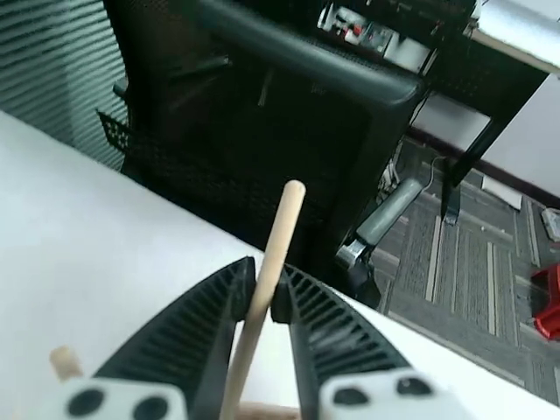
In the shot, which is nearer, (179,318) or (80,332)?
(179,318)

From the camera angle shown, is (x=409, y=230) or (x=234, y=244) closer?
(x=234, y=244)

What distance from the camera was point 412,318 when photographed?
1243 mm

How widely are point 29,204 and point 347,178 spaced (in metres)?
0.33

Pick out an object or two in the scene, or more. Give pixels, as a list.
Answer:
- dark chair (289, 79)

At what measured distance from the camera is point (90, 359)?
0.31 metres

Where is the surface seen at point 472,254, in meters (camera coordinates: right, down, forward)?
(0.756, 0.191, 1.526)

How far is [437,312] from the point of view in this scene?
128.7cm

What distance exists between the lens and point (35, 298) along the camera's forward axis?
1.090 feet

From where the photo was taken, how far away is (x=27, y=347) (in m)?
0.30

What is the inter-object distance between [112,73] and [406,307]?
3.498 ft

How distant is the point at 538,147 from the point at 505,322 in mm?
873

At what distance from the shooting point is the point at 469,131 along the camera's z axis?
1.82 meters

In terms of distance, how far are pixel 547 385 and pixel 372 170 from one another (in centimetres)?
123.0

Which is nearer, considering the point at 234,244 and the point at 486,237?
the point at 234,244

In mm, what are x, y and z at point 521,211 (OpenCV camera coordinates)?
(1112, 32, 1798)

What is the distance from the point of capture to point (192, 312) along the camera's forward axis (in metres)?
0.10

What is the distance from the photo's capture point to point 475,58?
139.8 centimetres
